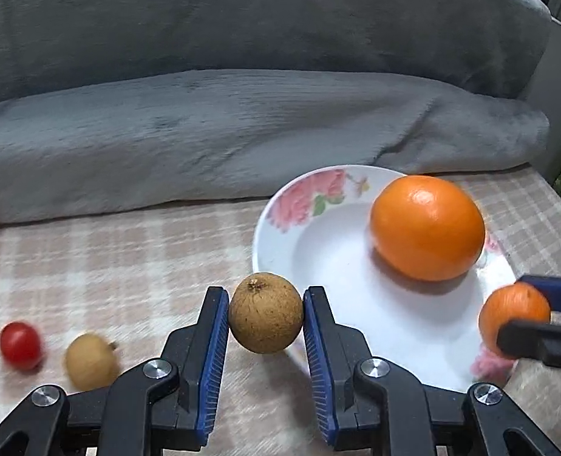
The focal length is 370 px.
Prompt: Tell me the distance from the viewpoint to pixel [553, 266]. No need to be exact.
Response: 11 inches, roughly.

Prompt: Calculate the distance from pixel [3, 72] to pixel [312, 93]. No need to be exact.
Response: About 9 inches.

Prompt: Determine the distance from pixel [553, 266] to pixel [21, 359]. No need to be exact.
Response: Roughly 16 inches.

Prompt: Give the 3D distance separating pixel [195, 58] and pixel [427, 375]. No need to be exact.
Response: The distance is about 10 inches.

